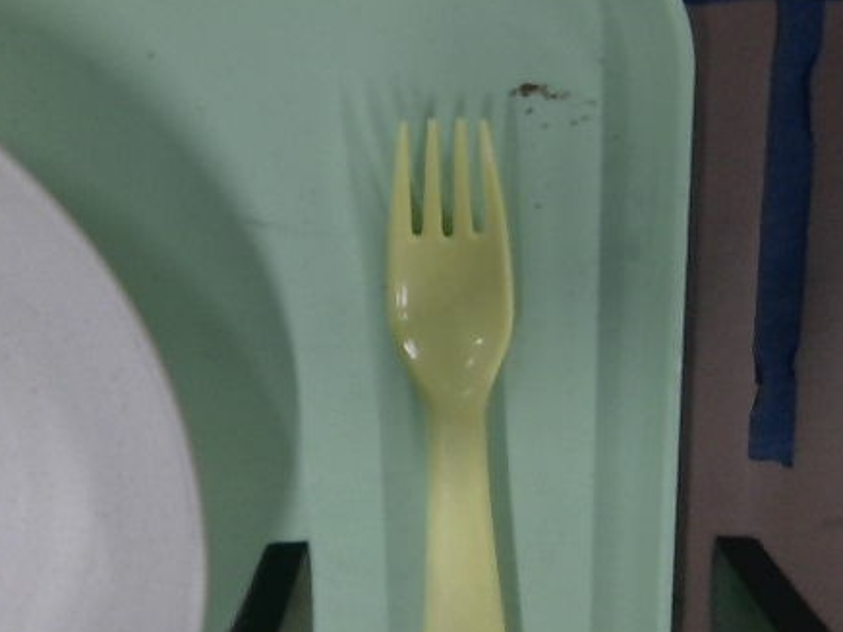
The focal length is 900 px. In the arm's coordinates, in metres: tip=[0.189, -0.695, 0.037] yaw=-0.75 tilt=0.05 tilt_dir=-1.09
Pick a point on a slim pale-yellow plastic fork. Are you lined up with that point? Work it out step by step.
Slim pale-yellow plastic fork: at (453, 373)
Where the gripper would land: (492, 507)
Gap right in the image ~ -0.009 m
Gap up in the image ~ 0.031 m
Image right, in the arm's axes = (cos(yaw), sin(yaw)) = (cos(-0.75), sin(-0.75)) = (0.732, -0.682)
Image up, in the arm's axes = (-sin(yaw), cos(yaw)) = (0.682, 0.732)
Move = gap right * image right + gap up * image up = -0.009 * (0.732, -0.682) + 0.031 * (0.682, 0.732) = (0.015, 0.029) m
Goal = tip + move = (0.189, -0.695) + (0.015, 0.029) = (0.204, -0.666) m
Distance to move = sqrt(0.015**2 + 0.029**2) = 0.033 m
Lined up (within 0.02 m)? 0.033 >= 0.02, so no
